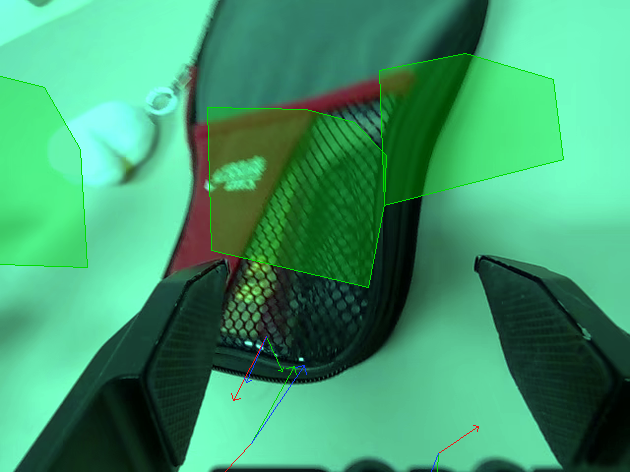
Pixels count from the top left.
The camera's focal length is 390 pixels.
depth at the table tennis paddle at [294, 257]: 162 mm
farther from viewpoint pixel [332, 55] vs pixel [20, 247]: Pixel [20, 247]
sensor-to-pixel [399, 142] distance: 158 mm
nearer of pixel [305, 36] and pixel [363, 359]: Pixel [363, 359]
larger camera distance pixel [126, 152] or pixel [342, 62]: Pixel [126, 152]
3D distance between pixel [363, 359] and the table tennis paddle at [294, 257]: 49 mm
